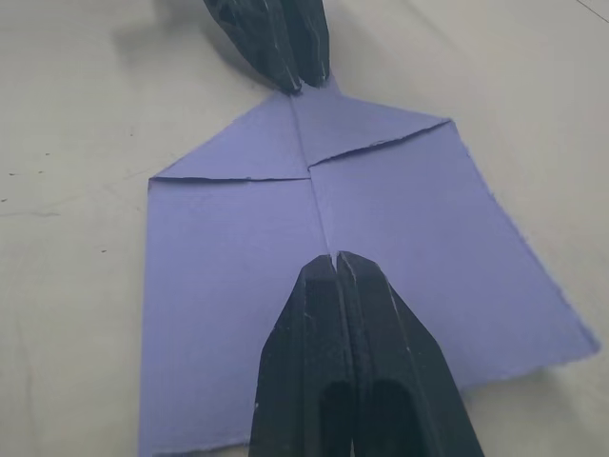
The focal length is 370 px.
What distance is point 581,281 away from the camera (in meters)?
0.107

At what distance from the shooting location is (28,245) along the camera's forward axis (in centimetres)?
10.7

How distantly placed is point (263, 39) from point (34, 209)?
0.328 feet

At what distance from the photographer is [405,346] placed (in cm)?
6.3

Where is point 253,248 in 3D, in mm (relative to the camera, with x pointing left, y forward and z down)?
(15, 110, 7)

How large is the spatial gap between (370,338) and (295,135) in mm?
89

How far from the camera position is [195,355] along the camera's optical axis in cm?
9.4

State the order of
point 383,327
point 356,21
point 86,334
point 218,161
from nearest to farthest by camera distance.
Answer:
point 383,327 → point 86,334 → point 218,161 → point 356,21

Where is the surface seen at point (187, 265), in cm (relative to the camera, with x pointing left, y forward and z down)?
(3.3, 10.5, 1.1)

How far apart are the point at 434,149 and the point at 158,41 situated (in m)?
0.125

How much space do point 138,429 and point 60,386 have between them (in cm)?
2.1

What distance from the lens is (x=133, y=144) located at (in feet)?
0.418

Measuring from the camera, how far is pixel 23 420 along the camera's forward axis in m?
0.085

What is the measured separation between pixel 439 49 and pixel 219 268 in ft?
0.514

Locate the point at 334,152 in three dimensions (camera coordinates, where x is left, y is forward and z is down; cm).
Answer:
(-1.0, 13.1, -2.6)

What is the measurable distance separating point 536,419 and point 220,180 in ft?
0.357

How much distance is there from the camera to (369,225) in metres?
0.118

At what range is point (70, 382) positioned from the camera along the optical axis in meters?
0.086

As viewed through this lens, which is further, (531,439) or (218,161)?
(218,161)

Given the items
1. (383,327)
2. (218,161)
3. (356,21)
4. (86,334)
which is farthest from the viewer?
(356,21)

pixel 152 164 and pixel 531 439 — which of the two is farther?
pixel 152 164

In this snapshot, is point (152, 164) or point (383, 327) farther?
point (152, 164)

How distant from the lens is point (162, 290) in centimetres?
10.0
